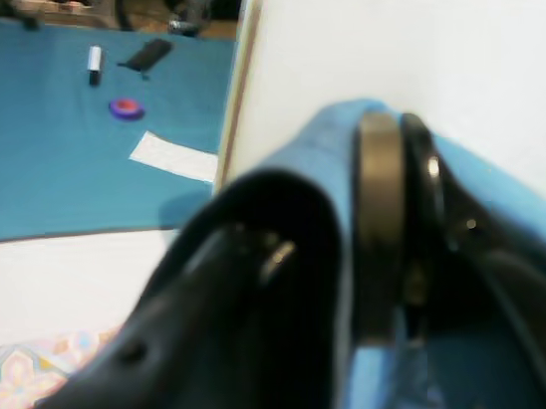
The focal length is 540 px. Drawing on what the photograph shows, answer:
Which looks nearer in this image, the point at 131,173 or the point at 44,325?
the point at 44,325

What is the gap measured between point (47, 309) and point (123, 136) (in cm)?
36.3

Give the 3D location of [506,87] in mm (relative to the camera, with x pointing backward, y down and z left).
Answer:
(-603, -140, -278)

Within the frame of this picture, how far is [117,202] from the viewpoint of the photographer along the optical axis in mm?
832

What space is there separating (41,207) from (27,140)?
161 mm

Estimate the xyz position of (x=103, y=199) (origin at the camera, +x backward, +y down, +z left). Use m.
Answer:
(-0.832, -0.008, 0.235)

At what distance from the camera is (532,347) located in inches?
2.37

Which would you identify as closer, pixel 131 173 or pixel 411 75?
pixel 411 75

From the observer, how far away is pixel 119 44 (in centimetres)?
121.6

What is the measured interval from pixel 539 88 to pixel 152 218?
554mm

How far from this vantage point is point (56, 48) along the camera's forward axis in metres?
1.155

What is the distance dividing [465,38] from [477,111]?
0.109 meters

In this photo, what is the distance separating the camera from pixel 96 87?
3.497 feet

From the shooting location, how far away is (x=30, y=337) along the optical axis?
654mm

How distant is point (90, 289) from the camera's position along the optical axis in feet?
2.336

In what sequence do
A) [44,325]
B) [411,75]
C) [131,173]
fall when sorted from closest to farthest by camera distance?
1. [411,75]
2. [44,325]
3. [131,173]

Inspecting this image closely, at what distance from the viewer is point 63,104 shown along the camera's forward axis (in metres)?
1.001
